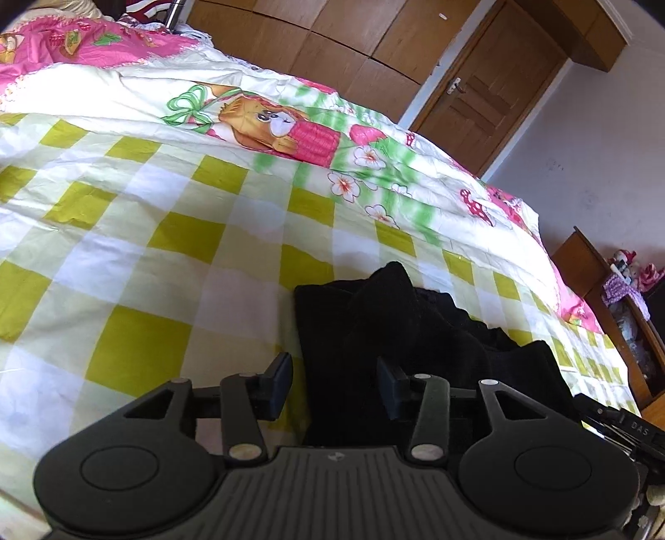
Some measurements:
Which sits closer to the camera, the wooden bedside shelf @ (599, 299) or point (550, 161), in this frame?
The wooden bedside shelf @ (599, 299) sits closer.

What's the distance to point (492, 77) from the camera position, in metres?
It's 1.999 metres away.

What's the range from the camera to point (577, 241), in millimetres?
Approximately 1259 millimetres.

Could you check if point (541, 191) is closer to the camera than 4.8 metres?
yes

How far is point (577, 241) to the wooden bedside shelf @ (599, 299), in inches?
That's roughly 14.4 inches.

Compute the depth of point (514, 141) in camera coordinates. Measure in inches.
Its depth is about 95.8 inches.

